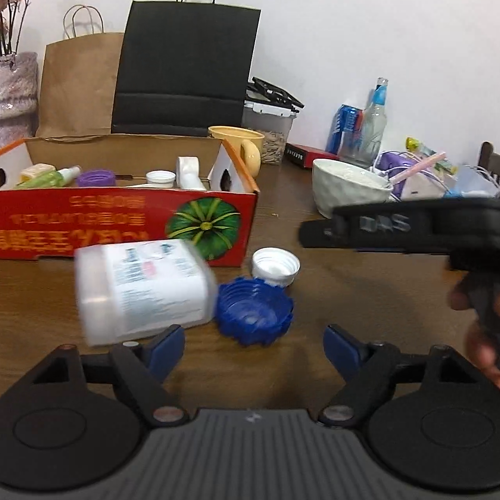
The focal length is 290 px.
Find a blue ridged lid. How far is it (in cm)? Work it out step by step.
Pixel: (255, 311)
Endpoints: (216, 309), (292, 314)
Size in pixels = √((292 − 216)² + (314 − 309)²) = 76 px
True size ≈ 5.0 cm
Distance = focal length × true size ÷ size in pixels = 290 × 5.0 ÷ 76 = 19.1 cm
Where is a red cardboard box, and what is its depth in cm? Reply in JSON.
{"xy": [6, 223], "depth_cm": 17.9}
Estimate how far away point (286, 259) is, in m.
0.253
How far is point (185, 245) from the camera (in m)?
0.199
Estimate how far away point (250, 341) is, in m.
0.179
